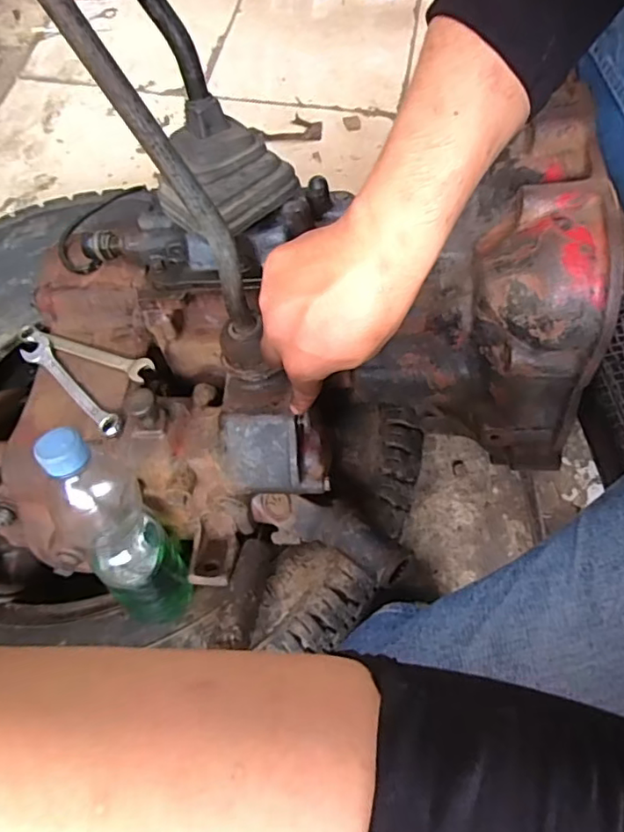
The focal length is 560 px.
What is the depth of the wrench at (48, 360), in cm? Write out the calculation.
Opposite edges: (23, 335), (120, 432)
Real size parallel to the image plane ≈ 13.4 cm
Size in the image = sqrt((120 - 23)^2 + (432 - 335)^2) = 137 px
Depth = focal length * real size / size in the image = 560 * 13.4 / 137 = 54.8 cm
